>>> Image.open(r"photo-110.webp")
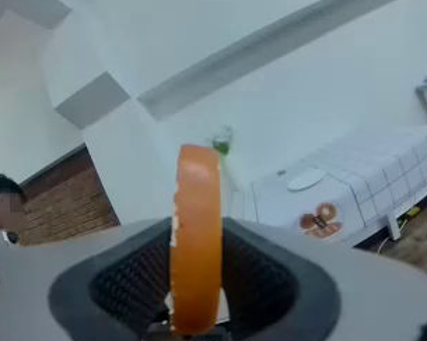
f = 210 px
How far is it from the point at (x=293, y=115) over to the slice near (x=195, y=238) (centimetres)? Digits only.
95.6
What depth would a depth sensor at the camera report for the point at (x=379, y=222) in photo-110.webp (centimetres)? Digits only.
56.9
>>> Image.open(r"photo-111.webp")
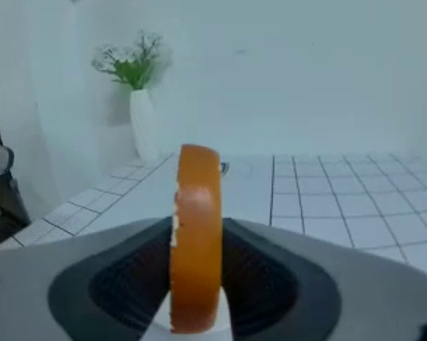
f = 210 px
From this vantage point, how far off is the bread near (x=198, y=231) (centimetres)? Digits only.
9.8
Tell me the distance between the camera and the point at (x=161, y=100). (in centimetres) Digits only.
58.1
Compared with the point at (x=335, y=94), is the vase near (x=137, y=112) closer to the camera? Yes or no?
no
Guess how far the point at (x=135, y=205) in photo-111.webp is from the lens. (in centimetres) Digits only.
41.6
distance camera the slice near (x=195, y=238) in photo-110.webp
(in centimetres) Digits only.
9.9
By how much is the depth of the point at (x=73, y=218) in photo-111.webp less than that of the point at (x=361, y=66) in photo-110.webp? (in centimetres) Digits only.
44.2
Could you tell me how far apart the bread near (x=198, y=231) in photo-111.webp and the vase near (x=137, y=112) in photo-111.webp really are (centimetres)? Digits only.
53.4
